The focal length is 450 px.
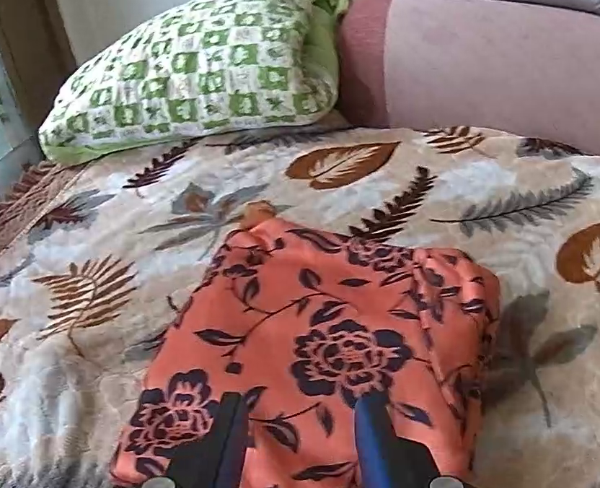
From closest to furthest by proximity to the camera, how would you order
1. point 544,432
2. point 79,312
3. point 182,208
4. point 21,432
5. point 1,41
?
point 544,432
point 21,432
point 79,312
point 182,208
point 1,41

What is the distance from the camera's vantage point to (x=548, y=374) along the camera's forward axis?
317 mm

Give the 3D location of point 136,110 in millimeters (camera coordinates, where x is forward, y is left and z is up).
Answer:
(649, 256, 214)

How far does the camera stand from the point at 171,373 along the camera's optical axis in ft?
0.976

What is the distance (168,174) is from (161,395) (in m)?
0.468

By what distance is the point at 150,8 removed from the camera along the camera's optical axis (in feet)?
3.424

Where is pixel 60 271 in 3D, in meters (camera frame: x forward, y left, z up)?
(0.546, 0.327, -0.031)

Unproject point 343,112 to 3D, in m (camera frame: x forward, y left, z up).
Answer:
(0.742, -0.075, 0.226)

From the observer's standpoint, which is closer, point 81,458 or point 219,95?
point 81,458

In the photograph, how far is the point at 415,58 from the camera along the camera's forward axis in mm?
656

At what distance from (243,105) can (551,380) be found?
1.743 feet

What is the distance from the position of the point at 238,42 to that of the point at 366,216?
339 mm

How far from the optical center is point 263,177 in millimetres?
636

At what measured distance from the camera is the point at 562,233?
0.454 metres

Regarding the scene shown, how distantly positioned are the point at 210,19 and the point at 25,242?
0.471m

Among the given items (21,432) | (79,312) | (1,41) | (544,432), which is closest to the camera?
(544,432)

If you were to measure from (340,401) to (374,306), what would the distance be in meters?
0.082

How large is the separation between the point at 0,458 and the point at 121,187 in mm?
471

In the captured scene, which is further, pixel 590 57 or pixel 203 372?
pixel 590 57

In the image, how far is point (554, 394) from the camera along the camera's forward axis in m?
0.300

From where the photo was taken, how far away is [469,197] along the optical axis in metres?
0.534

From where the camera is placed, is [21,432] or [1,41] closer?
[21,432]

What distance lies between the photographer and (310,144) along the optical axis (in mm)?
687
